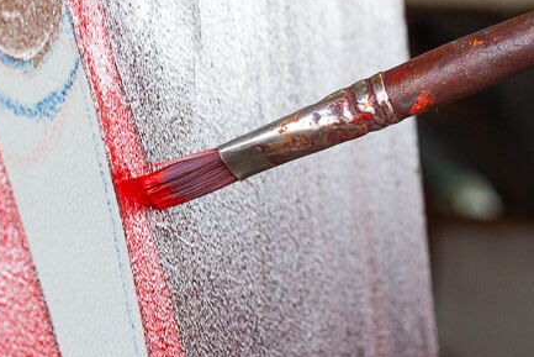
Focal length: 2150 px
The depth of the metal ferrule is 576 mm.
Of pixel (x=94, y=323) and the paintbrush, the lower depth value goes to pixel (x=94, y=323).
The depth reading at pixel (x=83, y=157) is 502 mm.
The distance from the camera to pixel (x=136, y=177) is 528 mm.
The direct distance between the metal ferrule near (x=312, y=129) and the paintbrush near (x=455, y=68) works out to 43 mm.
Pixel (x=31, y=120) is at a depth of 479 mm.
